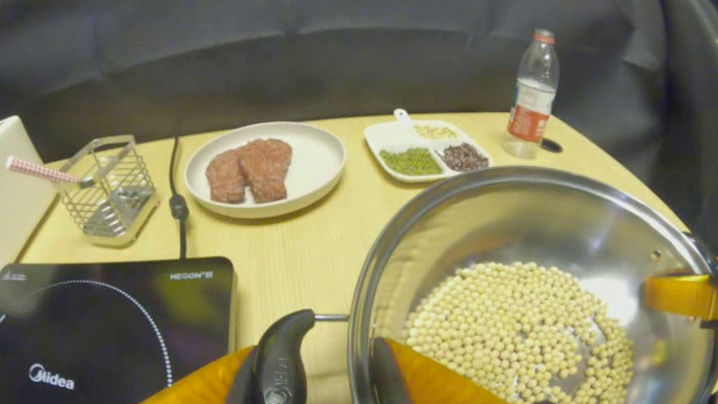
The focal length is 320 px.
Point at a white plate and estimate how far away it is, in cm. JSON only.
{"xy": [314, 175], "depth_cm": 41.9}
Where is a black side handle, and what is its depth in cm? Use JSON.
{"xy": [277, 368], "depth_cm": 11.2}
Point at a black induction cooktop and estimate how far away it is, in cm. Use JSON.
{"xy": [96, 330], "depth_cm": 18.5}
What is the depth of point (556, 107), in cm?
55.3
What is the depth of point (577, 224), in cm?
20.9
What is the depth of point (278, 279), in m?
0.30
